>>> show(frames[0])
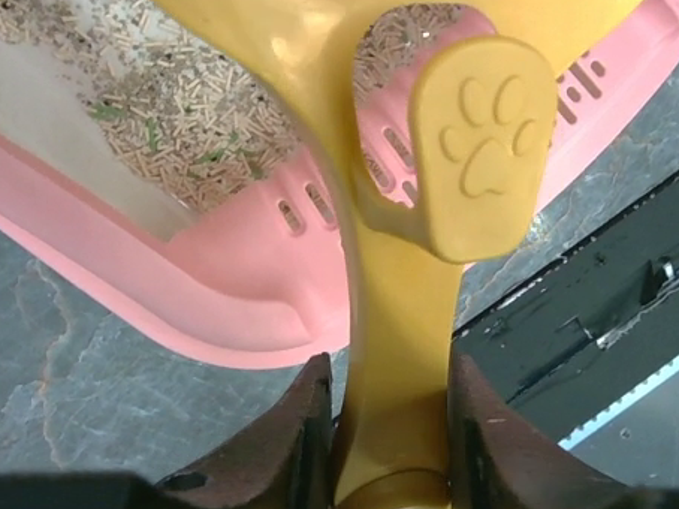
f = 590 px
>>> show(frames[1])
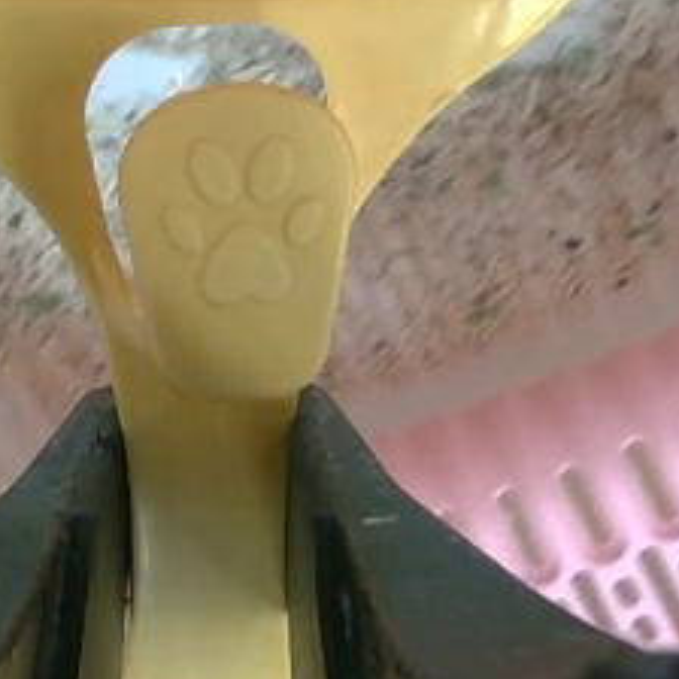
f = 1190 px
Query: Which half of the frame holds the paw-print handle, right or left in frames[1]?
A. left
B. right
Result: A.
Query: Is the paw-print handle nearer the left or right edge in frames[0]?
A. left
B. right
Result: B.
